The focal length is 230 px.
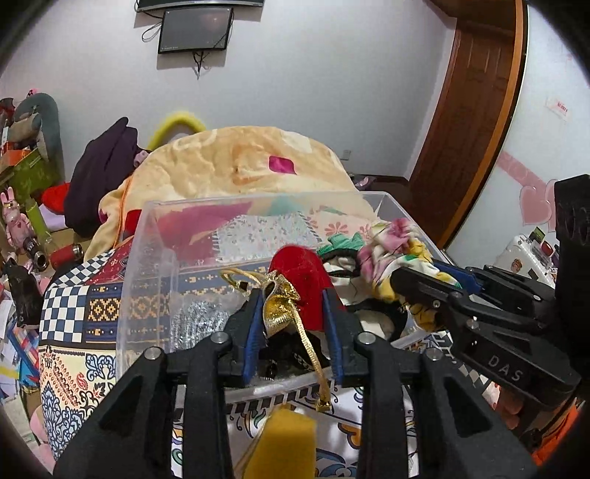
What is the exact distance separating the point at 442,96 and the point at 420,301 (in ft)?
7.835

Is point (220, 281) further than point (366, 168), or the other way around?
point (366, 168)

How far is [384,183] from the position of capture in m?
2.157

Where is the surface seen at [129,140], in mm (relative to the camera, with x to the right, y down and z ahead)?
(-586, -345, 587)

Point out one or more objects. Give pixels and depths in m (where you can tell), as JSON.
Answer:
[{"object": "red drawstring pouch", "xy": [300, 272], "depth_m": 0.125}, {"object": "patterned bedspread", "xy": [66, 324]}, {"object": "clear plastic bin", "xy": [148, 235]}, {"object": "scrunchie", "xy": [394, 251], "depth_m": 0.152}, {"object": "yellow sponge", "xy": [284, 443]}, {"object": "wooden door", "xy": [472, 111]}]

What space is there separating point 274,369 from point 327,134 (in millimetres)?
1717

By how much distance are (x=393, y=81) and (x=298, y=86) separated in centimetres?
85.4

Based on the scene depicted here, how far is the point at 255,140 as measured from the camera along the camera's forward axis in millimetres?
673

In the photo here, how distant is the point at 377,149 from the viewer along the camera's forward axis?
73.43 inches

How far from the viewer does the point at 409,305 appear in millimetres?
129

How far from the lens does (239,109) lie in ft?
4.089

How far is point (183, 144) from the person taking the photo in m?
0.615

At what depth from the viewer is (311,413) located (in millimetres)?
136

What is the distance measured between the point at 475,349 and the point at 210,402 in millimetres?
109

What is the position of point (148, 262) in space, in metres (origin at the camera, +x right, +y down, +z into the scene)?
(-0.115, 0.019, 0.151)

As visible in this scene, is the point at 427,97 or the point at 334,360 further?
the point at 427,97

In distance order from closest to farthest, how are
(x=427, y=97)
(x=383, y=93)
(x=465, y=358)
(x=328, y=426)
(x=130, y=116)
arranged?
1. (x=465, y=358)
2. (x=328, y=426)
3. (x=130, y=116)
4. (x=383, y=93)
5. (x=427, y=97)

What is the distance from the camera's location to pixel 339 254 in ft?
0.647
